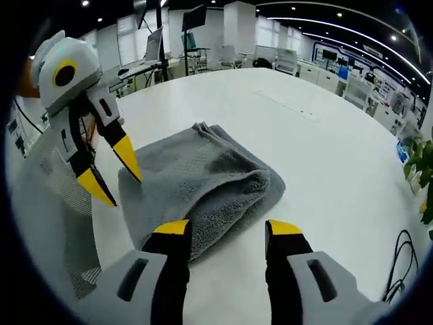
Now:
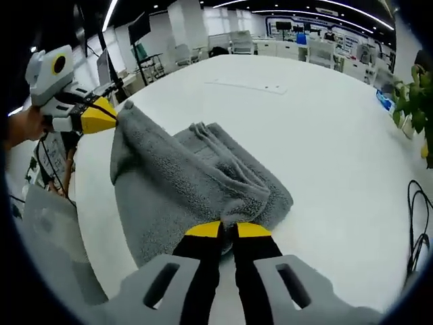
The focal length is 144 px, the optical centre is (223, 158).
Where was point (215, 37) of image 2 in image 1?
[262, 48]
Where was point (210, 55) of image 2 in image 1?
[253, 64]
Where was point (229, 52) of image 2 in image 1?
[273, 67]
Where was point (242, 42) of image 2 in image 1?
[287, 60]
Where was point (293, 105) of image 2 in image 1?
[320, 133]
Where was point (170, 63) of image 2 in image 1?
[214, 61]
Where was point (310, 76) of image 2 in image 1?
[342, 112]
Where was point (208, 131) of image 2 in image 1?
moved
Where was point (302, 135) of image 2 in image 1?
[320, 160]
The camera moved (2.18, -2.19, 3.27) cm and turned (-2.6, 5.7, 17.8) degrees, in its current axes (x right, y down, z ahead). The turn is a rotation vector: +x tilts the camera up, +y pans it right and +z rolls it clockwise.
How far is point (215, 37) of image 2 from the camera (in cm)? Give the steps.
Match in image 1: (262, 48)
Lens distortion: too large to triangulate
Estimated depth ≈ 206.7 cm
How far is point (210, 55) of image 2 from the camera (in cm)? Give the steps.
Match in image 1: (253, 64)
Lens distortion: too large to triangulate
Estimated depth ≈ 212.7 cm
